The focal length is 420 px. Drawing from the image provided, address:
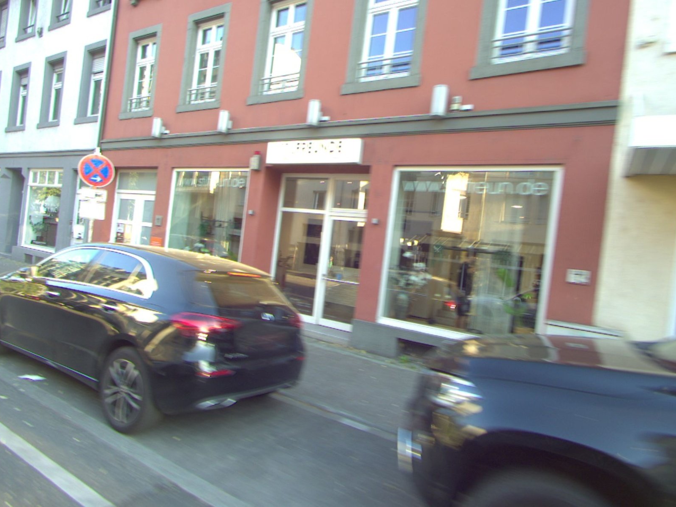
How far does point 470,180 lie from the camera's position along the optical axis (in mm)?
6940

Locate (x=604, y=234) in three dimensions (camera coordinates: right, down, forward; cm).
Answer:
(337, -23, 531)

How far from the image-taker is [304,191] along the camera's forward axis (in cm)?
1059

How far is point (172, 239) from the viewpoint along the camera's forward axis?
33.0 feet

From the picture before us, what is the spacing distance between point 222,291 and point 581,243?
15.1ft

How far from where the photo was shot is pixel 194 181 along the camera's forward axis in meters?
10.7

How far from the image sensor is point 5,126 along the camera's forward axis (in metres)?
14.9

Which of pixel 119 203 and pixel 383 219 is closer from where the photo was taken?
pixel 383 219

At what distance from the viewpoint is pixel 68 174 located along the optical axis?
1240 cm

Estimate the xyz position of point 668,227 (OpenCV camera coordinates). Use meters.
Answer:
(3.94, -0.29, 5.02)

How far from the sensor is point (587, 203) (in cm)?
546

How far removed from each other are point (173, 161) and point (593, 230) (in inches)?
342

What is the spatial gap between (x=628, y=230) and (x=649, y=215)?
0.28 m

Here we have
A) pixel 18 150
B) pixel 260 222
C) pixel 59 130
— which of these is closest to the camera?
pixel 260 222

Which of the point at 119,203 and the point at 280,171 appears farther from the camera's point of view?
the point at 119,203

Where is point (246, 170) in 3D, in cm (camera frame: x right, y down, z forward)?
(-192, -165, 871)

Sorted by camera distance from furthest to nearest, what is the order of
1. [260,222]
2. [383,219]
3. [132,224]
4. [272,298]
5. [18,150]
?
1. [18,150]
2. [132,224]
3. [260,222]
4. [383,219]
5. [272,298]

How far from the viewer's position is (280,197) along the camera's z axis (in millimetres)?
8803

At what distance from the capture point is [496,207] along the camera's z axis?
22.9ft

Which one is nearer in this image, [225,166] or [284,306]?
[284,306]

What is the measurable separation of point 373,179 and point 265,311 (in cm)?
397

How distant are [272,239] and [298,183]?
158cm

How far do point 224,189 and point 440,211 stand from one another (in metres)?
5.46
